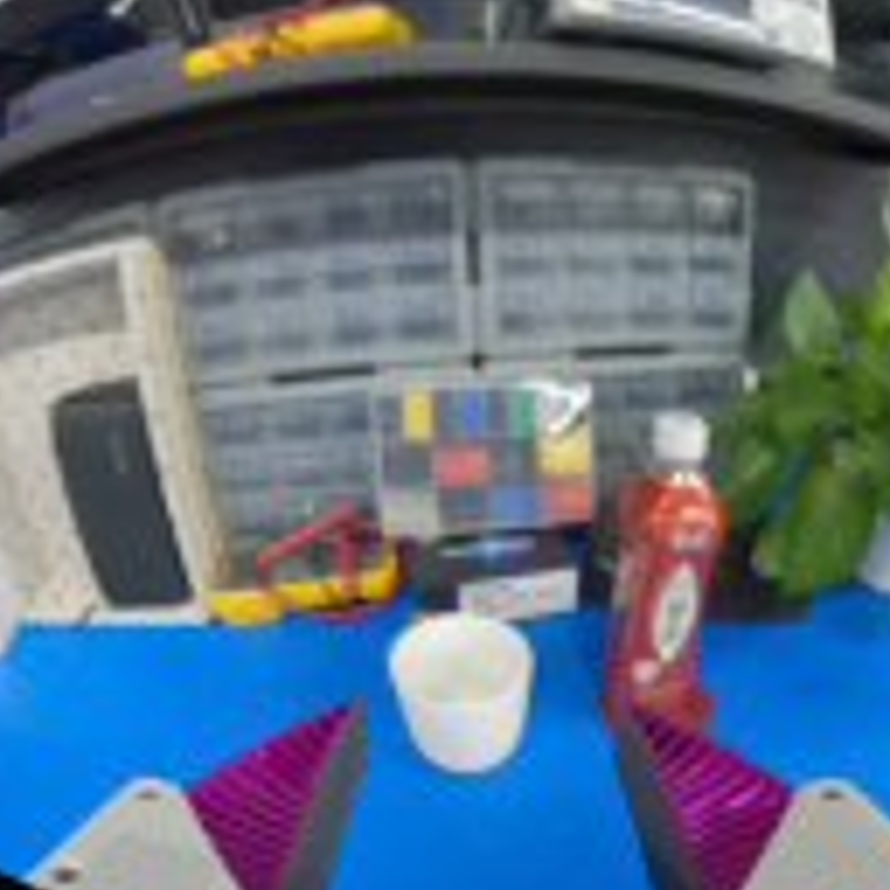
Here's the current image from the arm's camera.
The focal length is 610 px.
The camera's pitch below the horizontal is 22 degrees.
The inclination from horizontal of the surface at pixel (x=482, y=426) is 74 degrees.
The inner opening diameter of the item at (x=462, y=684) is 7.9 centimetres.
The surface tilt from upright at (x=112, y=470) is 2 degrees.
